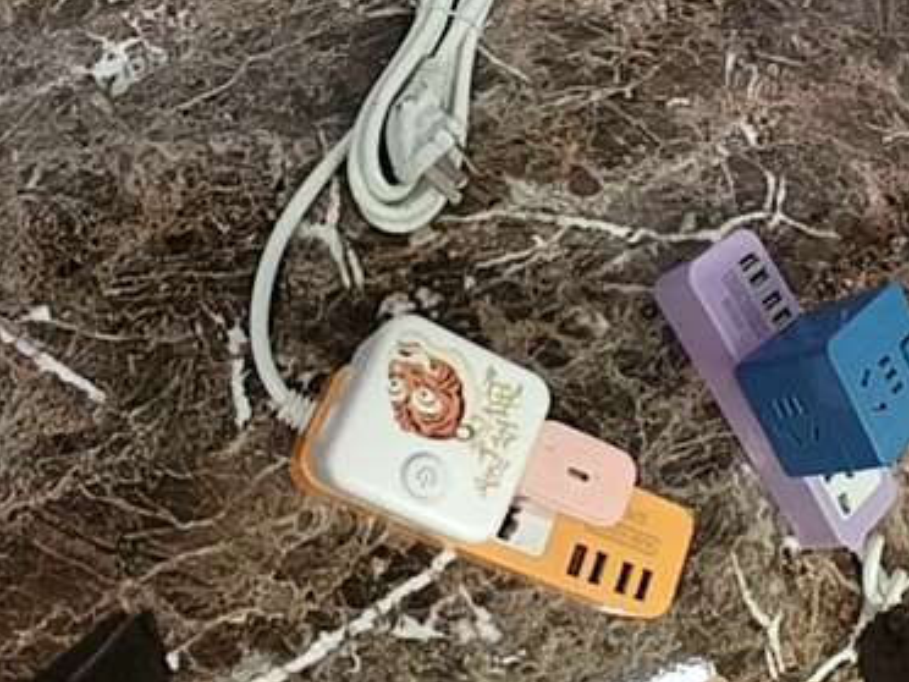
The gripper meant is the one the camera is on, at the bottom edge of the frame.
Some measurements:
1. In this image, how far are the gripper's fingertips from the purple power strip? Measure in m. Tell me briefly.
Estimated at 0.29 m.
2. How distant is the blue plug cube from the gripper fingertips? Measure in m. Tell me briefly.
It measures 0.24 m.
